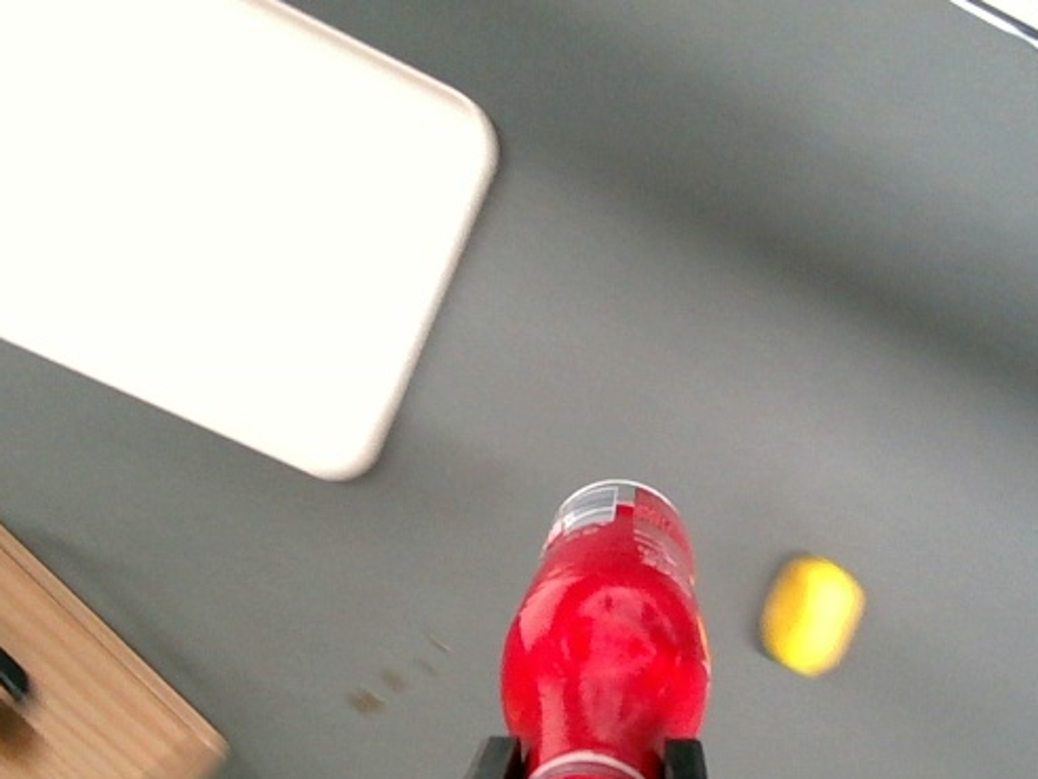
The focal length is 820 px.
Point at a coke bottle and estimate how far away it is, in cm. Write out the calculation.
Position in the image: (604, 674)
Endpoints: (507, 727), (699, 727)
Apparent size = 699 - 507 = 192 px
True size: about 3.8 cm
Depth = focal length * true size / apparent size = 820 * 3.8 / 192 = 16.2 cm
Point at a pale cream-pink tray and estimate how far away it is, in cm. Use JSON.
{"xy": [203, 233], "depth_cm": 52.8}
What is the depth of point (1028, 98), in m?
0.53
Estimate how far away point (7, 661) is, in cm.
46.4
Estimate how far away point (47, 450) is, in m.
0.56
